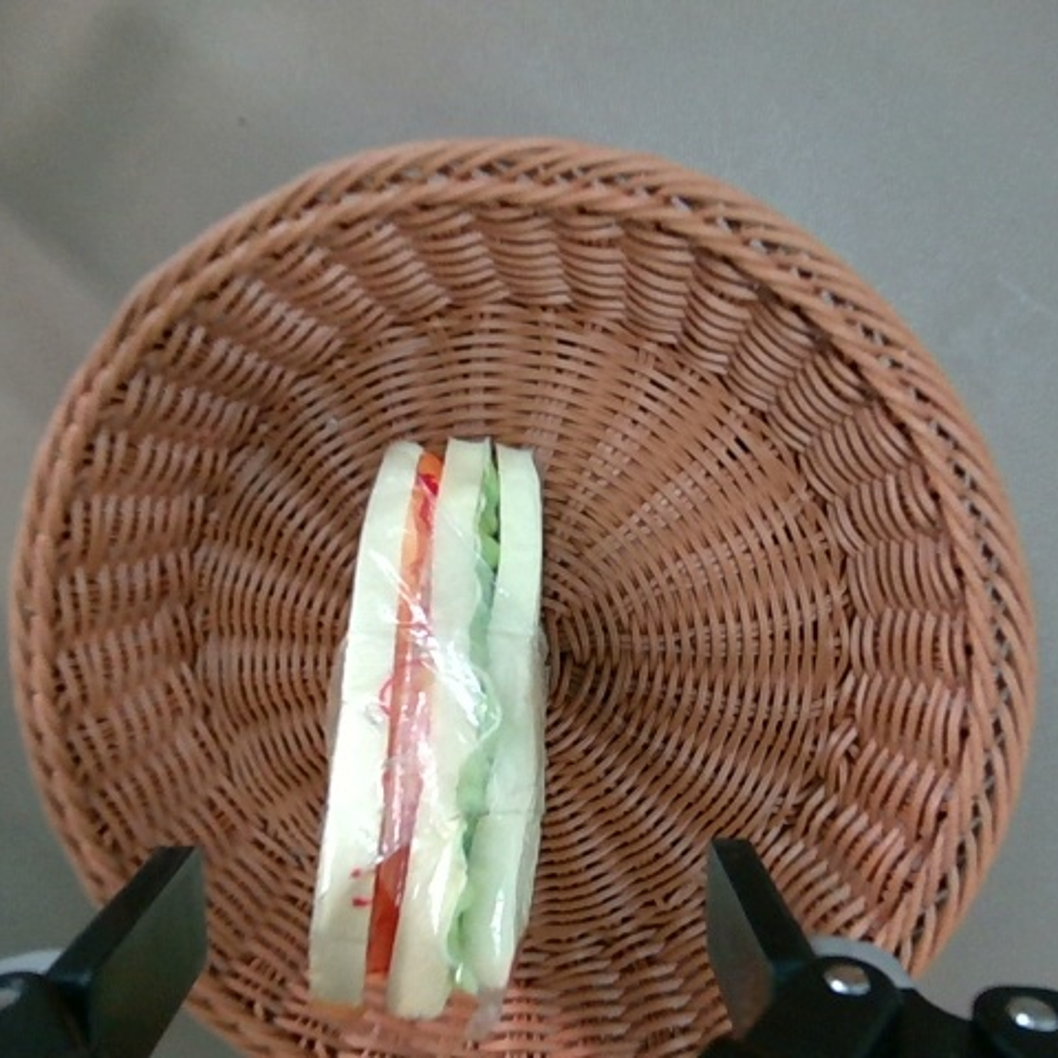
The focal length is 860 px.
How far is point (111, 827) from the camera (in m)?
0.273
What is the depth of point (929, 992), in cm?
30.0
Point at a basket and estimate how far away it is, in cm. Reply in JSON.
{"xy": [787, 616], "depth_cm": 27.3}
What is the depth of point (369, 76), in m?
0.279
